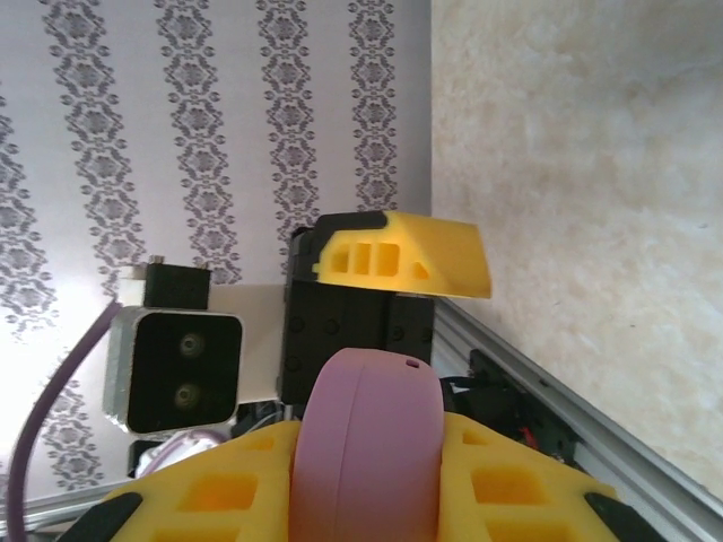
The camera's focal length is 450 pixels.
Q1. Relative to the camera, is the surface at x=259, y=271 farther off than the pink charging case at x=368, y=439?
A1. Yes.

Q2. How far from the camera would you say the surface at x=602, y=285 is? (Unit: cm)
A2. Approximately 37.0 centimeters.

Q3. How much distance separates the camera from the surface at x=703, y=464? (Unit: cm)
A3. Approximately 29.9 centimeters.

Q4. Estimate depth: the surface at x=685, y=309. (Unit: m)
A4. Approximately 0.299 meters.

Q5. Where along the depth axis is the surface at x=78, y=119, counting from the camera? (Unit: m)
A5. Approximately 0.606 meters.

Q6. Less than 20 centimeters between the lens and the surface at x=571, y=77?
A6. No.

